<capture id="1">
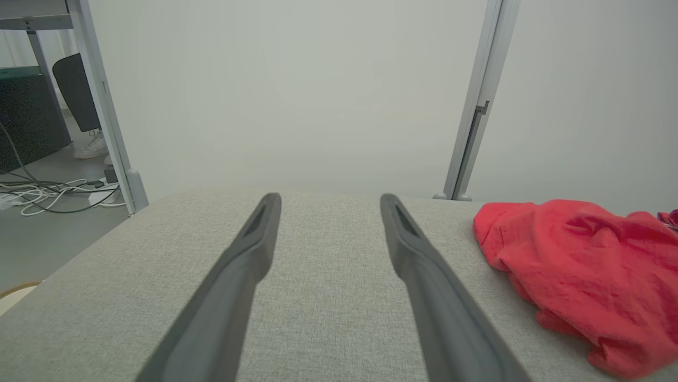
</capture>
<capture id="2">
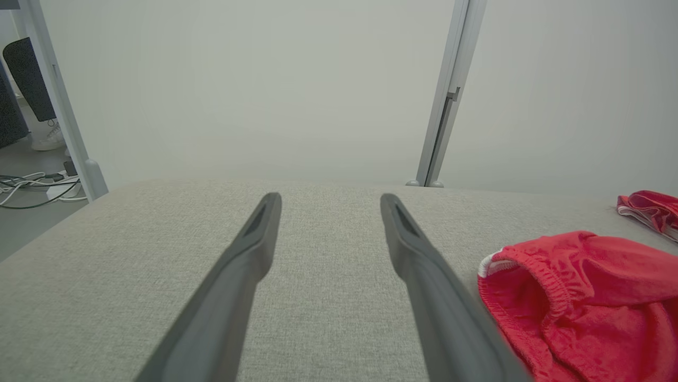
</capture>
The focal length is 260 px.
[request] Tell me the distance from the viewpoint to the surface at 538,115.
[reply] The depth is 65.3 cm.
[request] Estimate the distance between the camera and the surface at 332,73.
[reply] About 61.9 cm.
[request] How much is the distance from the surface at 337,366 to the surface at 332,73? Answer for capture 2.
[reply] 59.3 cm or so.
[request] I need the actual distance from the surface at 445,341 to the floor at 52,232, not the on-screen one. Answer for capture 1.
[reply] Around 136.8 cm, point to point.
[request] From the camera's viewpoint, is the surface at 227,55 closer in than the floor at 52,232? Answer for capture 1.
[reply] Yes
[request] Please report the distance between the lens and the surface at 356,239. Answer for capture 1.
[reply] Approximately 33.2 cm.
